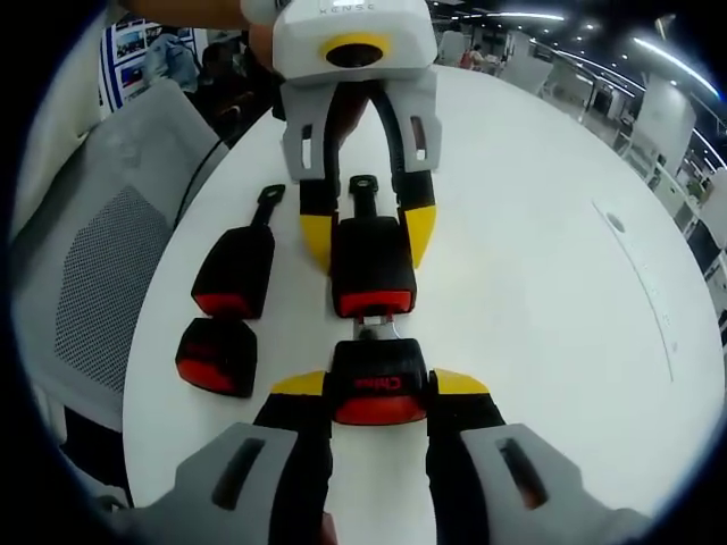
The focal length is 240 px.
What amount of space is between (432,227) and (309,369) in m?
0.121

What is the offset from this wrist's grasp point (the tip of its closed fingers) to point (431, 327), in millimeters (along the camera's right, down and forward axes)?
(37, -25, 30)

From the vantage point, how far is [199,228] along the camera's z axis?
21.9 centimetres

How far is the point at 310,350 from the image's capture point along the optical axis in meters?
0.146

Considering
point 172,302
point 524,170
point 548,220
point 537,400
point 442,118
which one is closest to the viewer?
point 537,400

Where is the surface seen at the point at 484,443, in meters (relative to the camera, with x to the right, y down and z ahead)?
(0.035, 0.052, 0.053)

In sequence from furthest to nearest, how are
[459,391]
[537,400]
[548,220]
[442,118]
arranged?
[442,118]
[548,220]
[537,400]
[459,391]

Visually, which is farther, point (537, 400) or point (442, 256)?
point (442, 256)

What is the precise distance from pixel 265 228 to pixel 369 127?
10.35 inches

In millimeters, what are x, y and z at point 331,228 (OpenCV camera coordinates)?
(-24, -28, 149)

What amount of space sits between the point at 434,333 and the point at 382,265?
0.058 metres

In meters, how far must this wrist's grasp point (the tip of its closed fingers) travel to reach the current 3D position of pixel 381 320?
0.038

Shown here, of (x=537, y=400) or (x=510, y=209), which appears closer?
(x=537, y=400)

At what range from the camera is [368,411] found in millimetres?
102

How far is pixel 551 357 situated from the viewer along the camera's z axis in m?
0.136

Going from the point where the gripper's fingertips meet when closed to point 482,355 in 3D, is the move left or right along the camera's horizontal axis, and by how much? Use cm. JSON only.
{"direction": "right", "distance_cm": 7.1}

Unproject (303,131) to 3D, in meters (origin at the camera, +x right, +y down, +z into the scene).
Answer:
(-0.037, -0.080, 0.116)

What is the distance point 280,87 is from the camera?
0.321 feet

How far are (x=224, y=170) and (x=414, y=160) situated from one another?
305 mm

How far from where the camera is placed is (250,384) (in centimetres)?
11.9

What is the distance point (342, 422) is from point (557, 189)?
360 mm

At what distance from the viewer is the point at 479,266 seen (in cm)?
18.4

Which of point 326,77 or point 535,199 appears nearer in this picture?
point 326,77

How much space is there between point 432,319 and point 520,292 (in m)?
0.083

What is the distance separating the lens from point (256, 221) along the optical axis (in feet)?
0.675

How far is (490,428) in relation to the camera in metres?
0.059

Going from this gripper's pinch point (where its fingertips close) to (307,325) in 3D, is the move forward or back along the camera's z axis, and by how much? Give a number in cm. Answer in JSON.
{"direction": "forward", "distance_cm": 3.2}
